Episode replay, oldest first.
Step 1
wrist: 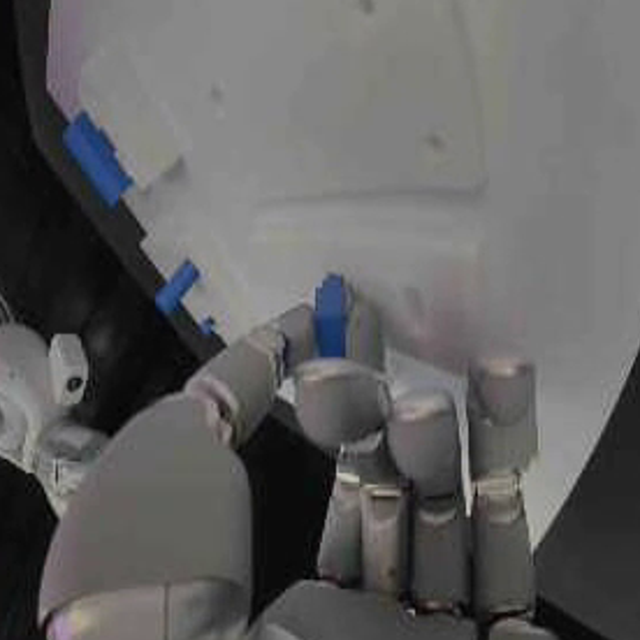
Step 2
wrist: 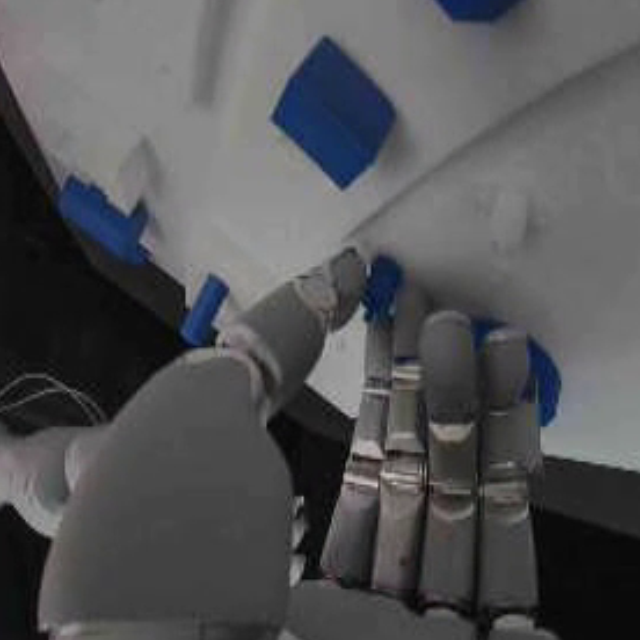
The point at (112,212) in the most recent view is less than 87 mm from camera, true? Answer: No.
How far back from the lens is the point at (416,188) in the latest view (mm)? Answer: From where the picture was taken, the point at (416,188) in the latest view is about 91 mm away.
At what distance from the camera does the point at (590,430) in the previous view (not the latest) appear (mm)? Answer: Looking through the camera, the point at (590,430) in the previous view (not the latest) is about 94 mm away.
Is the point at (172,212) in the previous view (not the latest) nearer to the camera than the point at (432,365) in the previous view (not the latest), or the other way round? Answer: Of the point at (172,212) in the previous view (not the latest) and the point at (432,365) in the previous view (not the latest), the one nearer the lens is the point at (432,365) in the previous view (not the latest).
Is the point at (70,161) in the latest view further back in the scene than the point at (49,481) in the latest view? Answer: No.
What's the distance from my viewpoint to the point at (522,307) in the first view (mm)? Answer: Relative to the camera, the point at (522,307) in the first view sits at a depth of 91 mm.
